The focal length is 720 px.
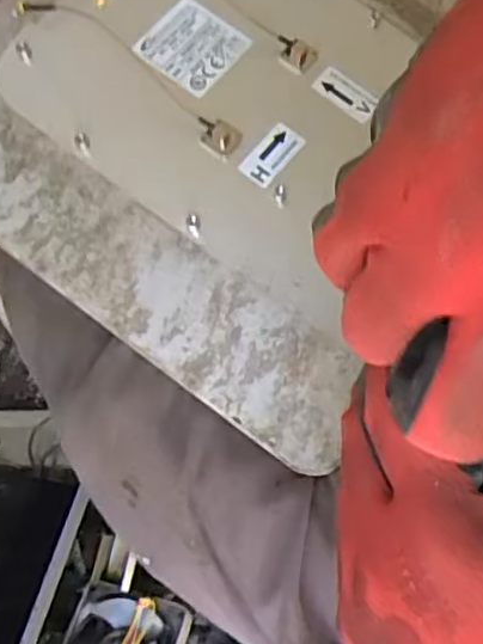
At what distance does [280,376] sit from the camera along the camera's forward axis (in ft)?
1.174

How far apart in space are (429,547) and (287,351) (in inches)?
6.89

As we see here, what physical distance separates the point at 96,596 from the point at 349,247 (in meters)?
0.556

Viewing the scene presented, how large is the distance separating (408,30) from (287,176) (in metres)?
0.123

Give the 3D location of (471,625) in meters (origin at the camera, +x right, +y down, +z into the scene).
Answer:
(0.063, 0.082, 0.195)

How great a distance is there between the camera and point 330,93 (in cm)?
40.3

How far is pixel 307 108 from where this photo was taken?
0.400 metres

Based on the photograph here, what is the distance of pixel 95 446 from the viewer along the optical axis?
37.6 cm

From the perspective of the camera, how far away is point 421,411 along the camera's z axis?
178 mm

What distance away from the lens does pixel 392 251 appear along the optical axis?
17.8 cm

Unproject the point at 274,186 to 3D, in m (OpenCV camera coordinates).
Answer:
(0.019, -0.073, 0.383)

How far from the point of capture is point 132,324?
364 mm

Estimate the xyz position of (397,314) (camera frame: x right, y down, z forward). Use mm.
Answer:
(40, -2, 179)

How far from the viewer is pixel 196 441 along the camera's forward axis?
0.348m

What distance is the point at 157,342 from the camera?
1.187 feet

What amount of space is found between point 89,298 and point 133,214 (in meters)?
0.050
